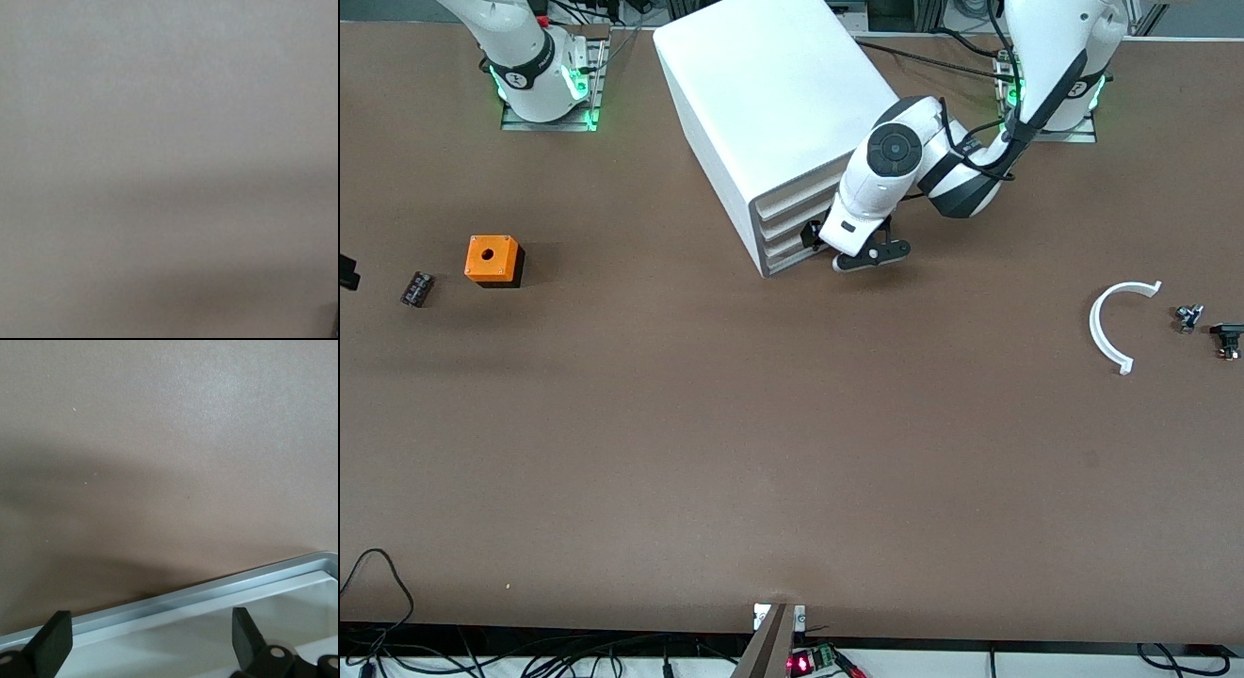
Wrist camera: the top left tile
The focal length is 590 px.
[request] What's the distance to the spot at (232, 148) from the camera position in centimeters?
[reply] About 48.4cm.
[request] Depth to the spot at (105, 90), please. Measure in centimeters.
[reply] About 48.4cm.
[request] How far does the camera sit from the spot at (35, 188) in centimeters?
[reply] About 49.8cm.
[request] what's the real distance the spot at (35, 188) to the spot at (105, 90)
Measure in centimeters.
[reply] About 9.9cm.
